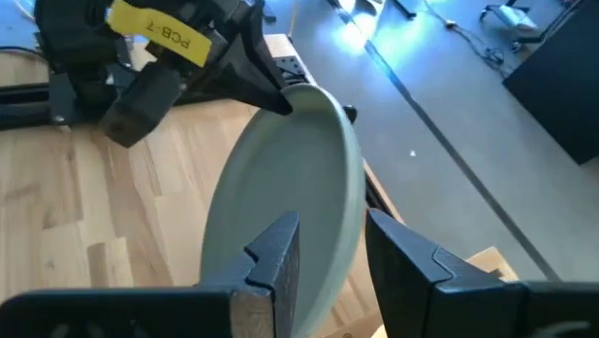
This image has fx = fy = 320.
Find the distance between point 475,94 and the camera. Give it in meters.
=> Approx. 2.388 meters
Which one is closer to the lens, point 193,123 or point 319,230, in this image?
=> Point 319,230
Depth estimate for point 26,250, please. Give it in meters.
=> Approx. 0.388 meters
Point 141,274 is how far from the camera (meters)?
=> Approx. 0.400 meters
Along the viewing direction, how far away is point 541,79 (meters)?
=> Approx. 2.291 meters
